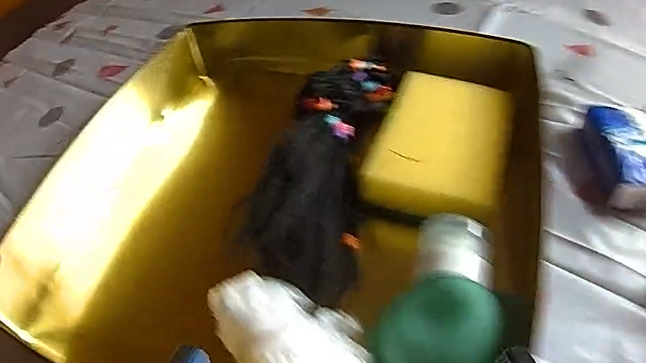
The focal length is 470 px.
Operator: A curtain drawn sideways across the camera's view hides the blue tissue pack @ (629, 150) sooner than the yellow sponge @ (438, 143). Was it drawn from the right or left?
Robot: Right
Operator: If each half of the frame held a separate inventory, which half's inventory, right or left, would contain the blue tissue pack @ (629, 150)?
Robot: Right
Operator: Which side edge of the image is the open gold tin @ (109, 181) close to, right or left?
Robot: Left
